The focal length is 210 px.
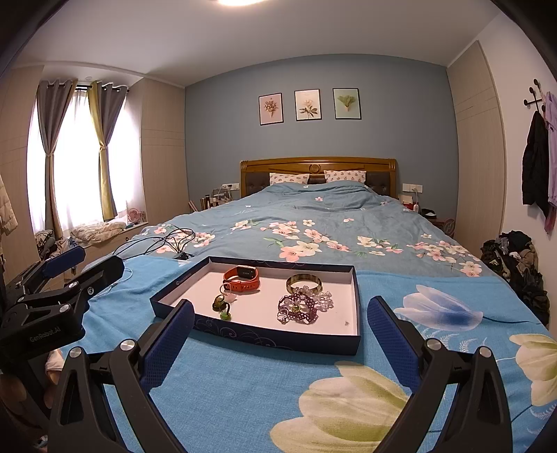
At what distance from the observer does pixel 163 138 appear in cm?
225.8

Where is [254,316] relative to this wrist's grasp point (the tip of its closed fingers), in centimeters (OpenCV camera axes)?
(-3.8, 7.1, 16.5)

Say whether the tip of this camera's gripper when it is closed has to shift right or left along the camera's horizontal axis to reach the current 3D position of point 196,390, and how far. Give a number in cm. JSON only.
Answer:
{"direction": "left", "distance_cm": 8.6}

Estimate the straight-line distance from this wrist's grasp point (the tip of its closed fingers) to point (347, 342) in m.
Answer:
0.126

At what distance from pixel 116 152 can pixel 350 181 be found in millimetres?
2746

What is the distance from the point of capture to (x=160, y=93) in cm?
199.5

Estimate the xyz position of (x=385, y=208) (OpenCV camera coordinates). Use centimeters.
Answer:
(79.7, -25.0, 145.9)

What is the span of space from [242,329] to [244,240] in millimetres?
516

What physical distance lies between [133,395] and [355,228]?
1.089 meters

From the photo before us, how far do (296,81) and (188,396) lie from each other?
2765 mm

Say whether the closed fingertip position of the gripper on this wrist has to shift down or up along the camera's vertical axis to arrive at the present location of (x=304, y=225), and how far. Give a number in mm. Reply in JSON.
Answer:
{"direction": "up", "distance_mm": 108}

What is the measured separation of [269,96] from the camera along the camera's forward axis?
7.069 feet

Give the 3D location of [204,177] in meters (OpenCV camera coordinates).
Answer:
(-1.039, -0.880, 2.750)

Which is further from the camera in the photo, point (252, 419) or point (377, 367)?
point (377, 367)

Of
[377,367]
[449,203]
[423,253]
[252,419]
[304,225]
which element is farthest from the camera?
[449,203]

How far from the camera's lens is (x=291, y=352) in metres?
0.224

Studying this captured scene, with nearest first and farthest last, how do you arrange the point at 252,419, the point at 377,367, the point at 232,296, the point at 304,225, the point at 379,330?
1. the point at 379,330
2. the point at 252,419
3. the point at 377,367
4. the point at 232,296
5. the point at 304,225

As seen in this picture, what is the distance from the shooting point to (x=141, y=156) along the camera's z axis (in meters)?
1.989

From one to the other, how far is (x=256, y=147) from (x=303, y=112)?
0.711 meters

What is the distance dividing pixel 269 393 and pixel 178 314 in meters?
0.146

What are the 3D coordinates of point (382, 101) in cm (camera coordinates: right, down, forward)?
(114.4, -155.5, 180.3)

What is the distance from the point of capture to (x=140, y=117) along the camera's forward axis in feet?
6.019

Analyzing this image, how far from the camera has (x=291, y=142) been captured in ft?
7.469

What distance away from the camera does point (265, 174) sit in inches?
93.76

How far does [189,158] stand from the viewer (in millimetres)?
2731

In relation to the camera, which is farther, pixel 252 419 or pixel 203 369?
pixel 203 369
